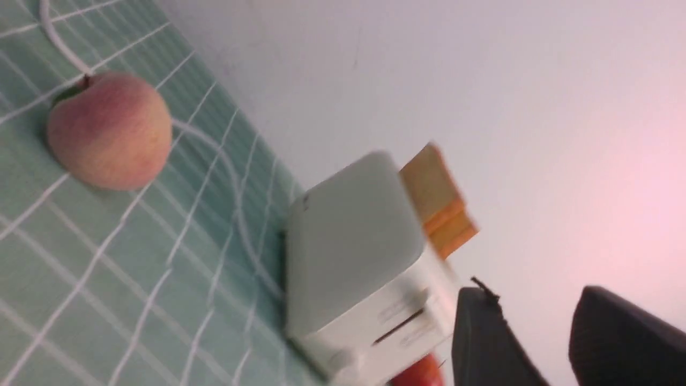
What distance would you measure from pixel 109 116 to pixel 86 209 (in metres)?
0.067

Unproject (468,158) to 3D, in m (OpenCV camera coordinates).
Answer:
(0.202, -0.066, 0.798)

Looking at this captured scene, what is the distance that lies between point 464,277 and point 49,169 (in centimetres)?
74.2

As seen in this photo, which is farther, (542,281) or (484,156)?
(542,281)

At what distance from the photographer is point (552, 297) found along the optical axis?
92.8 centimetres

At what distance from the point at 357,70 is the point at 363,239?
1.115 feet

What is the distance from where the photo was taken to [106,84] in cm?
30.8

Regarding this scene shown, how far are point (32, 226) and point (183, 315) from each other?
12.2cm

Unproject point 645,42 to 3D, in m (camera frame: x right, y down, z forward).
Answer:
(0.432, -0.226, 0.699)

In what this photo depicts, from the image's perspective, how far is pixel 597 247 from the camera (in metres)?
0.866

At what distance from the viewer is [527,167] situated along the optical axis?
2.628ft

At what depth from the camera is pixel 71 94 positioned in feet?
1.036

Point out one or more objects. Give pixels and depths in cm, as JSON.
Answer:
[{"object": "peach", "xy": [110, 131], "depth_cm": 30.1}]

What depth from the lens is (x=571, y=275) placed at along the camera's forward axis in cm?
90.1

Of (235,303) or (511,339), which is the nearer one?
(511,339)

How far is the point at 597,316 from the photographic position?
0.337ft

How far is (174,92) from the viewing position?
1.844 feet
